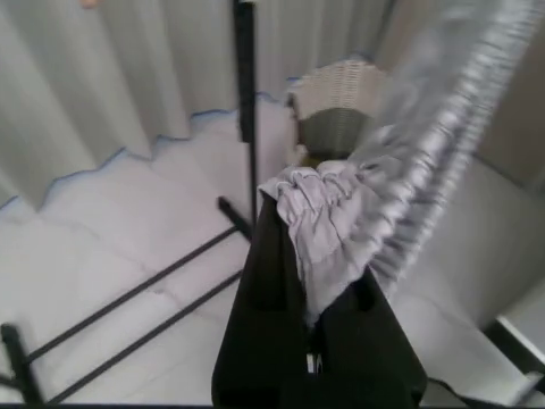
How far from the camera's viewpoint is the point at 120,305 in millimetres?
1060

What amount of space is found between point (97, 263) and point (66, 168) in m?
0.407

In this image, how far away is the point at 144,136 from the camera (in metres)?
1.305

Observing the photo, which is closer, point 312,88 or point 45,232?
point 312,88

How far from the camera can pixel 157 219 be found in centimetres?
124.1

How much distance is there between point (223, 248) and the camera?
3.869 feet

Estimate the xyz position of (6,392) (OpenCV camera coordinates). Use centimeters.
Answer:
(-68.6, 48.5, 91.5)

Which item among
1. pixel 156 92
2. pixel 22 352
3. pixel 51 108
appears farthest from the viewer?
pixel 156 92

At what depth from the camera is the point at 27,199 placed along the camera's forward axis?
46.94 inches

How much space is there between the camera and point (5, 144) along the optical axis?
108.6cm

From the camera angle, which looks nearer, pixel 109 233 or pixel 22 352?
pixel 22 352

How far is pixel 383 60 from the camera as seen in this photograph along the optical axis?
1.586 meters

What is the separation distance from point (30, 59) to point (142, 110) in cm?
36.5

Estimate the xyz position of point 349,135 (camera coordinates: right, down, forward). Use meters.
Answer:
(0.246, -0.221, 1.190)

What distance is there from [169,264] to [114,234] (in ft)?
0.752

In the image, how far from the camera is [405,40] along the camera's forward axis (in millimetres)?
1465

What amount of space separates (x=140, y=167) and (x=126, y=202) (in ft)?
0.543

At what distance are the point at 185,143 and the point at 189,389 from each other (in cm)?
89.6

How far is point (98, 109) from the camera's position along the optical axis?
123.1 centimetres

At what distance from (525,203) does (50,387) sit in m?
1.591

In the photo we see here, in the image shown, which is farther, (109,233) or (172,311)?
(109,233)

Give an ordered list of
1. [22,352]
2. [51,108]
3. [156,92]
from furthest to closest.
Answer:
[156,92] > [51,108] > [22,352]

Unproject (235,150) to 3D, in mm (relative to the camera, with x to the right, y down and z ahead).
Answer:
(-145, -211, 1440)
